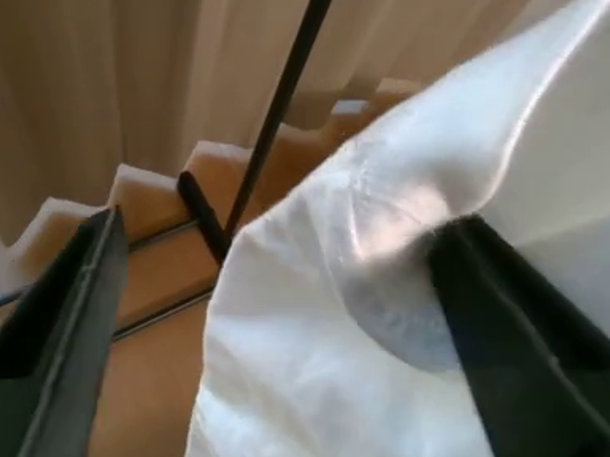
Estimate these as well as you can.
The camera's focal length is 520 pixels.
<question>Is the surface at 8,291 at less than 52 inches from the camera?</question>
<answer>yes</answer>
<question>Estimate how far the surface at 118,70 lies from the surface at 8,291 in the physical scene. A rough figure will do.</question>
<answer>19 inches</answer>
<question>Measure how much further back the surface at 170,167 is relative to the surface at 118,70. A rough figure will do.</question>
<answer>9 inches</answer>
